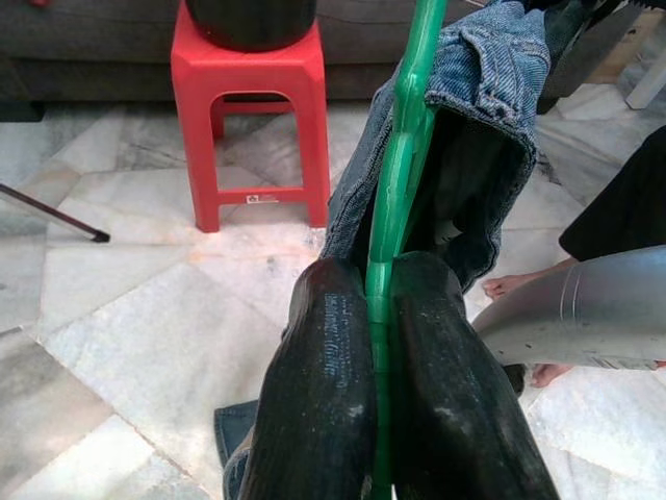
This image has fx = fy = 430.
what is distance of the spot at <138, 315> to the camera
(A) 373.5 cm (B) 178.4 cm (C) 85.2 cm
(C)
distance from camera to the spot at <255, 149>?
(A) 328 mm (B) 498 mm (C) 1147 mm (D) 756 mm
(C)
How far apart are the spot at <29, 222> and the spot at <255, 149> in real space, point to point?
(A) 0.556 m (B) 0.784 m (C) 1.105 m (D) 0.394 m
(A)
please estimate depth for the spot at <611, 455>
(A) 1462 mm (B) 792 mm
(B)
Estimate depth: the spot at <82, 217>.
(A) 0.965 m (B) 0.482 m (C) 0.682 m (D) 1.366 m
(A)
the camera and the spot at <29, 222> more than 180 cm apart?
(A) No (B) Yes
(A)
